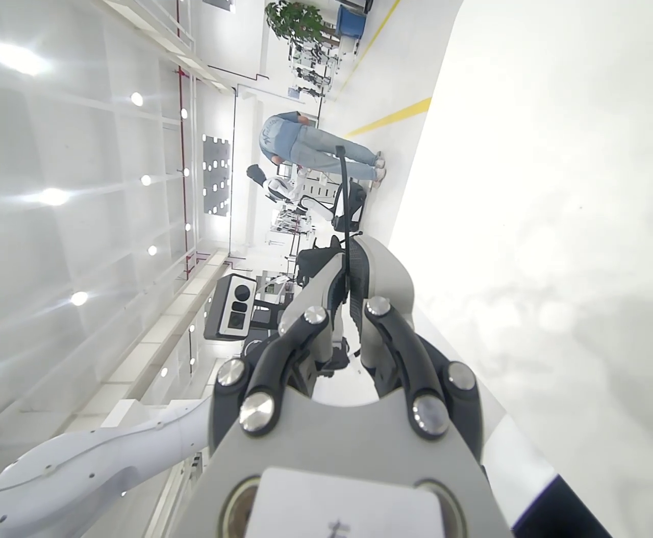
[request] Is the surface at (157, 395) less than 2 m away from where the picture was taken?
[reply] nope
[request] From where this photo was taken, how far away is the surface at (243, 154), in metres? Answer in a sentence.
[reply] I'd estimate 6.43 m.
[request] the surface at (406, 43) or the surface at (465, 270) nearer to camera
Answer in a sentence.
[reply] It looks like the surface at (465, 270) is nearer.
